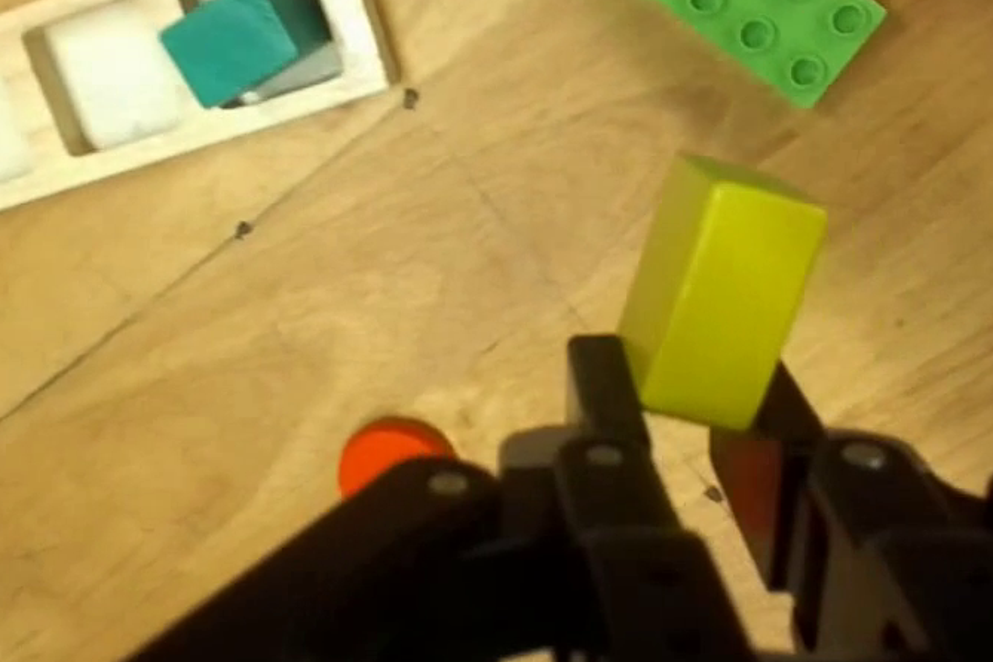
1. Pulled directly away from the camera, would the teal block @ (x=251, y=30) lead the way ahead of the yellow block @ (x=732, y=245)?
yes
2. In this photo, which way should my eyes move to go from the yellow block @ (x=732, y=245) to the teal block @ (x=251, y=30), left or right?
left
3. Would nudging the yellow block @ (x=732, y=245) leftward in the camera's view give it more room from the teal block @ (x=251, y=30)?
no
